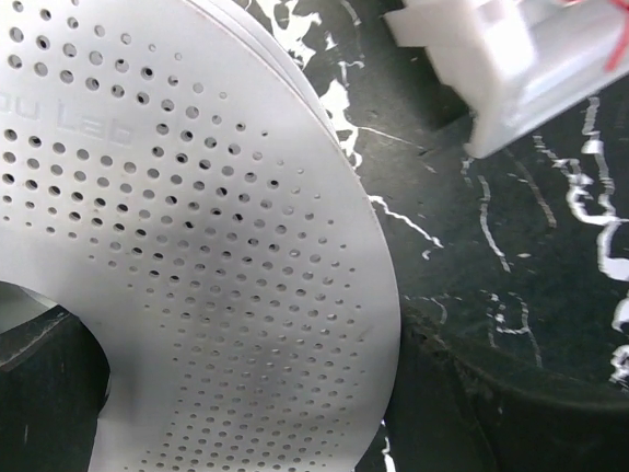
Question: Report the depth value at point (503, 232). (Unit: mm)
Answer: 244 millimetres.

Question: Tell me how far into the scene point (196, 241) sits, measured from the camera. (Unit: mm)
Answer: 96 millimetres.

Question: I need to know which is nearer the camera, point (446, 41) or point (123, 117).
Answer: Point (123, 117).

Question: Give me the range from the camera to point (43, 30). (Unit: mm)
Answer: 75 millimetres.

